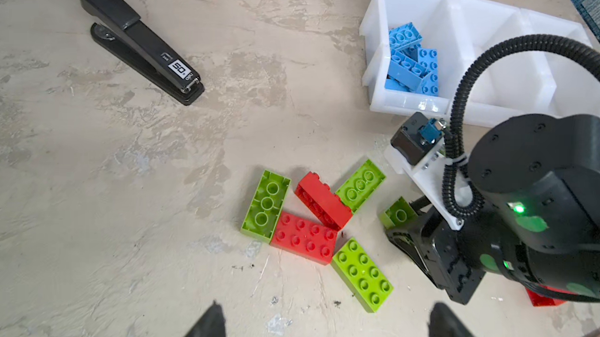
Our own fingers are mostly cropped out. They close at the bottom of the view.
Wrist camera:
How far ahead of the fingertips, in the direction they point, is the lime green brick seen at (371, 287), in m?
0.159
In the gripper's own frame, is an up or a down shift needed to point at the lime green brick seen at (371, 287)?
down
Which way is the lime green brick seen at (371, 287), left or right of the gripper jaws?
right
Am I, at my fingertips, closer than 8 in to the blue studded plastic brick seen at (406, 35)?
No
